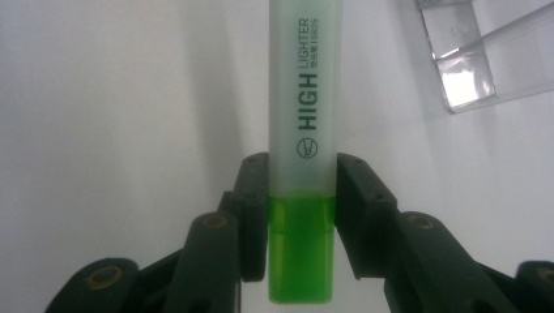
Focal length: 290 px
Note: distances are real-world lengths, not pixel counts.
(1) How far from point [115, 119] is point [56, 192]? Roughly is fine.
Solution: About 4cm.
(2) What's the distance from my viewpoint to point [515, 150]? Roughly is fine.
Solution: About 23cm.
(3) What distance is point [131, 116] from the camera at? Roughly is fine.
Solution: About 15cm.
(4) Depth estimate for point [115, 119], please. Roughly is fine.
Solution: About 14cm.
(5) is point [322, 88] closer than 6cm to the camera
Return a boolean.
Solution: False
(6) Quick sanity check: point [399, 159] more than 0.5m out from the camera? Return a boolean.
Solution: False
